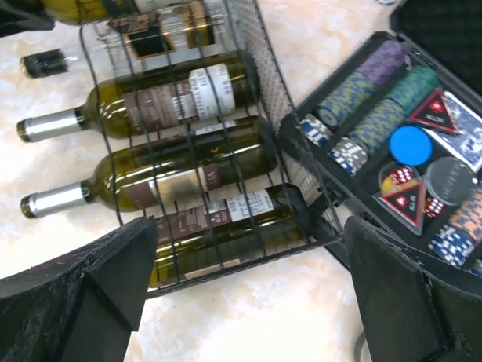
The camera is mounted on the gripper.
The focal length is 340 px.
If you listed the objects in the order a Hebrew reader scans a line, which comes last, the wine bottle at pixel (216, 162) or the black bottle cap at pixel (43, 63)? the black bottle cap
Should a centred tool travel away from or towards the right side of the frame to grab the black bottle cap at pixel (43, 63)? away from
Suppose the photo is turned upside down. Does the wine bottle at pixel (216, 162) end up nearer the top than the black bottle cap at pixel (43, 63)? yes
